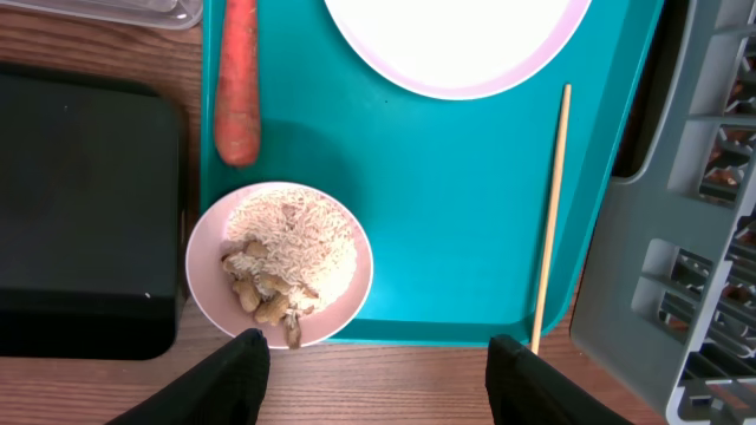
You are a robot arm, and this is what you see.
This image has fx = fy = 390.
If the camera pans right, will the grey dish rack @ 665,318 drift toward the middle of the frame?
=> yes
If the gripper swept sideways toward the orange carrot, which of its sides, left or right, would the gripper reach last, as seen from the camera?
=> left
